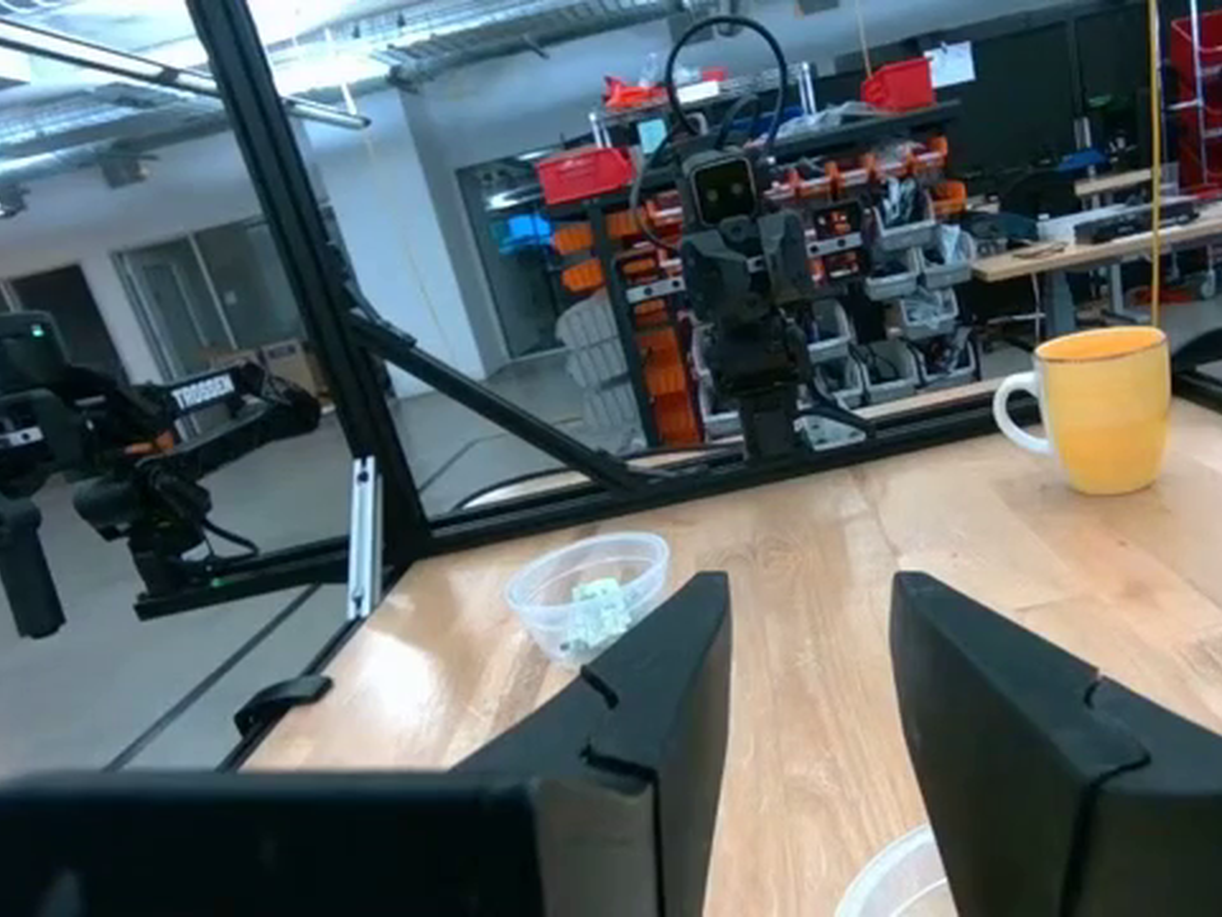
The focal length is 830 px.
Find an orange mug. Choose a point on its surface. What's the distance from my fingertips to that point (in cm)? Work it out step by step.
Where the fingertips would meet: pixel (806, 603), depth ~ 10.9 cm
Orange mug: pixel (1098, 380), depth ~ 52.9 cm
Forward = object depth - fingertip depth = 52.9 - 10.9 = 42.0 cm
Right of the fingertips ~ 22.9 cm
Down from the fingertips ~ -7.1 cm
Straight-line distance = sqrt(forward**2 + right**2 + down**2) = sqrt(42.0**2 + 22.9**2 + (-7.1)**2) = 48.4 cm
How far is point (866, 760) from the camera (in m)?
0.37
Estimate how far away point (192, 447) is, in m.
0.80
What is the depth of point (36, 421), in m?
0.66
